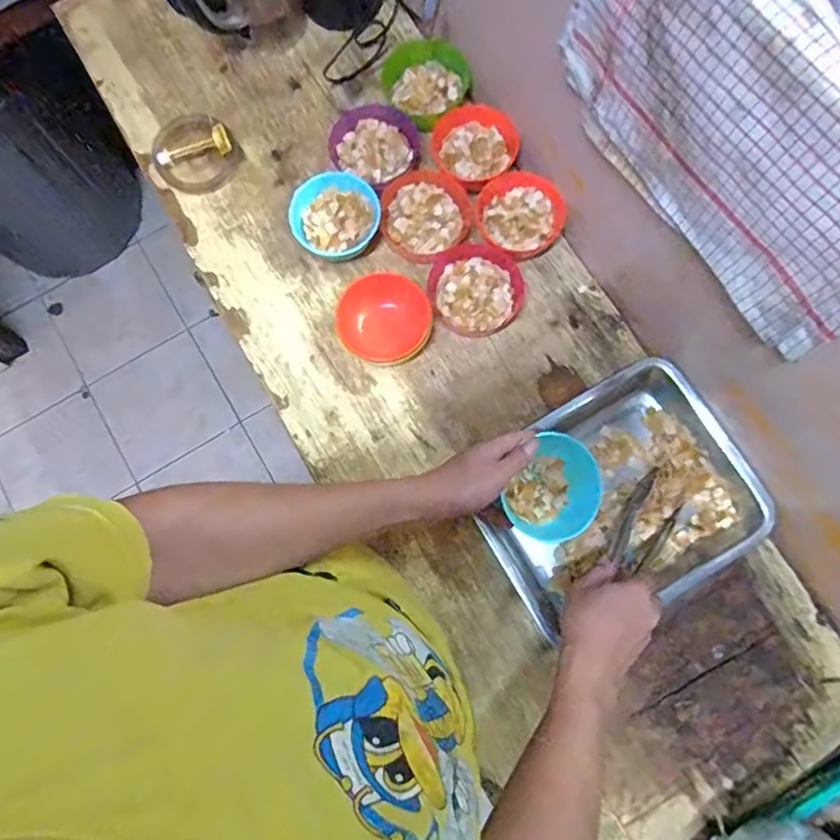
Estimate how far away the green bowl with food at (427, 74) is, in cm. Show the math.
Edge pixels: (393, 104), (458, 48)
Actual size ≈ 11.7 cm
Size in the image = √((458 − 393)² + (104 − 48)²) = 86 px
Focal length ≈ 580 px
Depth = focal length × actual size ÷ size in the image = 580 × 11.7 ÷ 86 = 78.9 cm
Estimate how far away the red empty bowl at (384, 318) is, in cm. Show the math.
Edge pixels: (334, 318), (433, 318)
Actual size ≈ 12.4 cm
Size in the image = 433 − 334 = 99 px
Depth = focal length × actual size ÷ size in the image = 580 × 12.4 ÷ 99 = 72.6 cm
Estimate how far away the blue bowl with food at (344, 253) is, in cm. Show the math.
Edge pixels: (287, 215), (381, 215)
Actual size ≈ 12.2 cm
Size in the image = 381 − 287 = 94 px
Depth = focal length × actual size ÷ size in the image = 580 × 12.2 ÷ 94 = 75.3 cm
